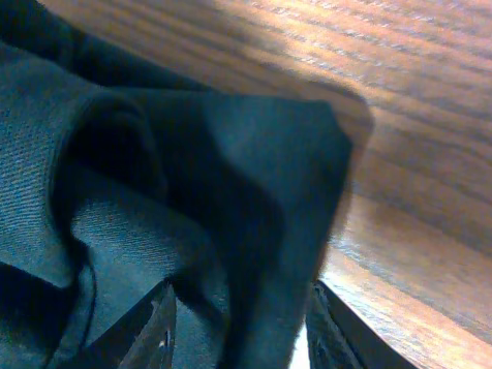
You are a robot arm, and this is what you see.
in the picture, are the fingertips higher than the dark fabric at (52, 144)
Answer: no
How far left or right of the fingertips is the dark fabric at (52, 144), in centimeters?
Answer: left: 5
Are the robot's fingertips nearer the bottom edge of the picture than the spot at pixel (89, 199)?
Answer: yes
